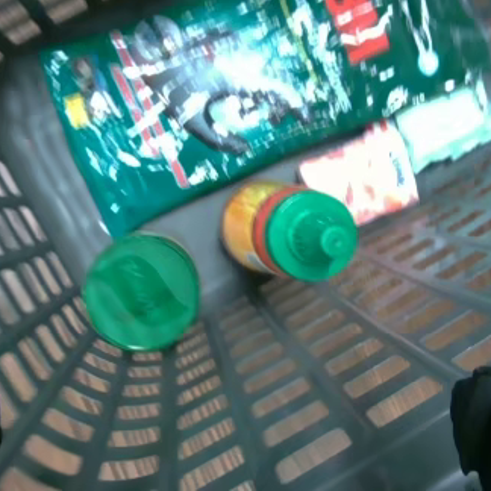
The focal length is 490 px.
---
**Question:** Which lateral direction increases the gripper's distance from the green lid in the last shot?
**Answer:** right

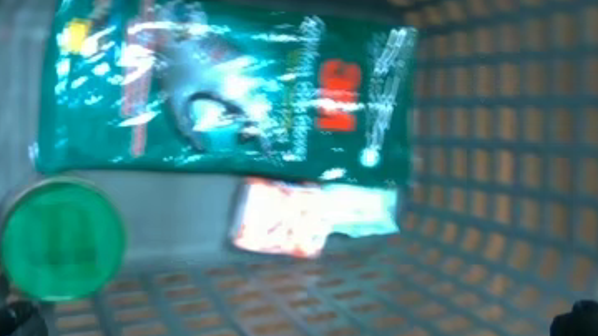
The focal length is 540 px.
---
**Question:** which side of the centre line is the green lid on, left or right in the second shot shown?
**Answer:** left

